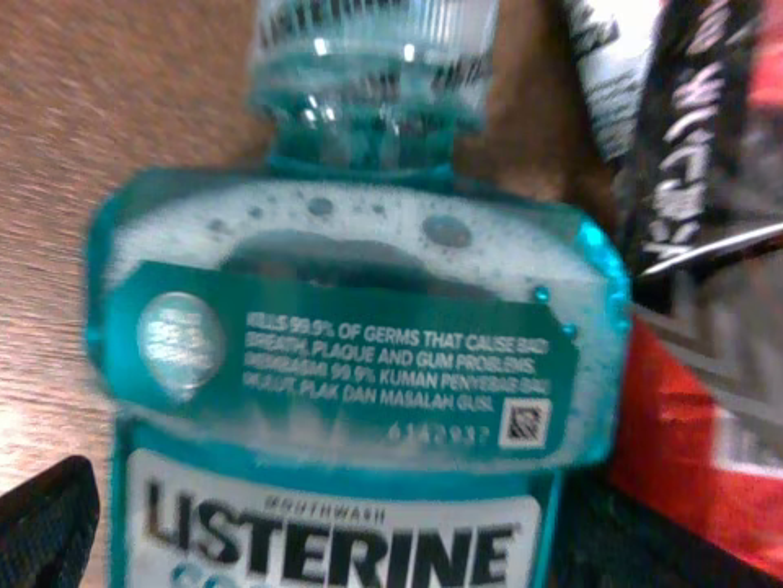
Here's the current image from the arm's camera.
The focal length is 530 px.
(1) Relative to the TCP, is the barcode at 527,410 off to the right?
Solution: yes
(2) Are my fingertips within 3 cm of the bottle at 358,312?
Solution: no
